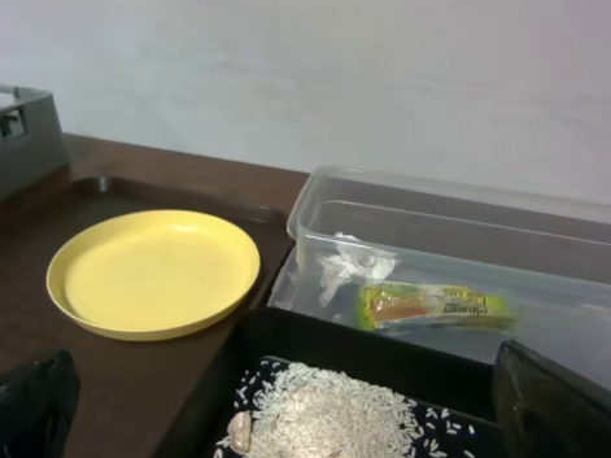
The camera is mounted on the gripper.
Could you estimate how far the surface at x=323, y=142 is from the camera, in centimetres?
About 60.4 cm
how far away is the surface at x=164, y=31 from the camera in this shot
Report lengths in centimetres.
About 58.6 cm
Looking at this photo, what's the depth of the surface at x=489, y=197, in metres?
About 0.382 m
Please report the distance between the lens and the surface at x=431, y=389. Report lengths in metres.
About 0.290 m
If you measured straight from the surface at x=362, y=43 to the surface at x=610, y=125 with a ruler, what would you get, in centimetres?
About 30.6 cm
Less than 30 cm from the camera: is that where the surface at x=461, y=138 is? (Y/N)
N
